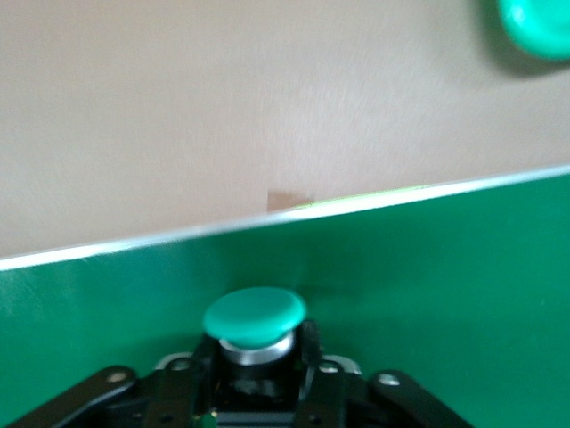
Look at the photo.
Lengthwise, the green-capped button near (254, 317) comes in at around 40 mm.
In camera coordinates, the green-capped button near (254, 317) has a depth of 129 mm.
